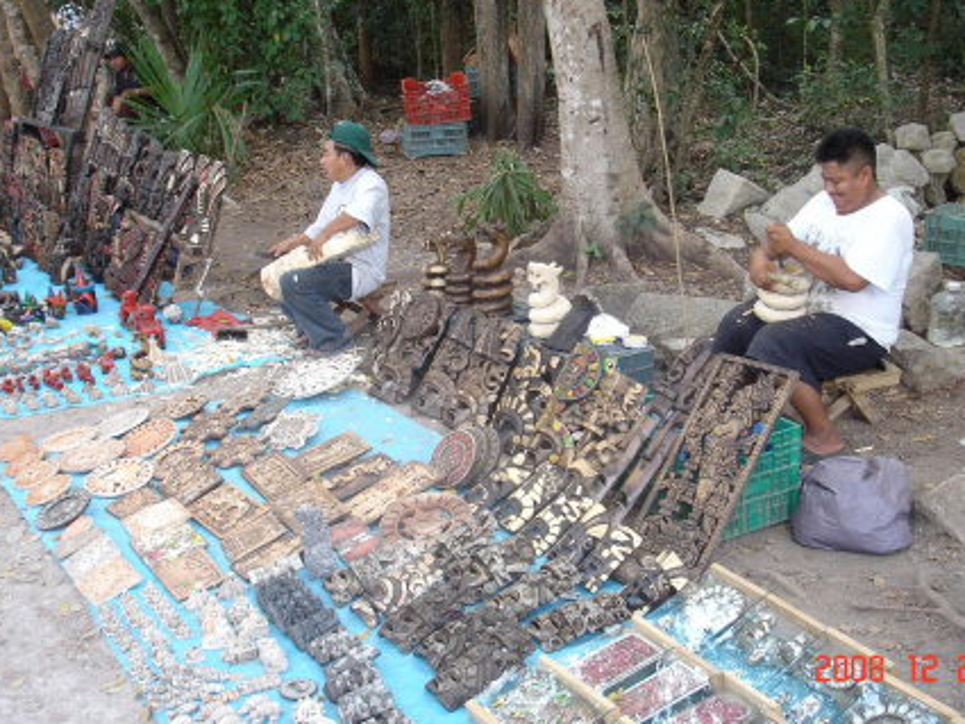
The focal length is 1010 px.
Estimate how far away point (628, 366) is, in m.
4.646
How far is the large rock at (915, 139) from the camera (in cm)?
800.8
